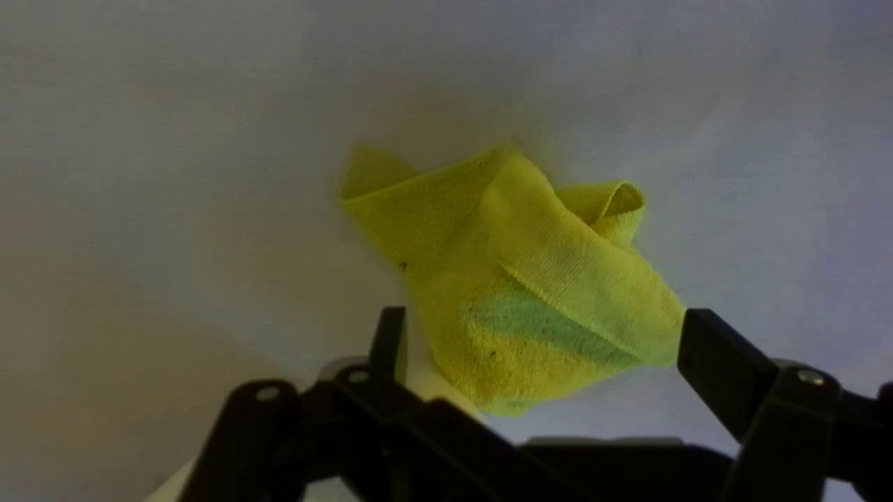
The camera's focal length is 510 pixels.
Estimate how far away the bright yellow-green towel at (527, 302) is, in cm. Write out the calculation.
Real span ≈ 16.6 cm
Edges: (480, 155), (558, 397)
Span in the image = √((558 − 480)² + (397 − 155)²) = 254 px
Distance from the camera = focal length × real span ÷ span in the image = 510 × 16.6 ÷ 254 = 33.3 cm
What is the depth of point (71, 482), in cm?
56.3
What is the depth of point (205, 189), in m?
0.407
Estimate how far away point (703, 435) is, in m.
0.368
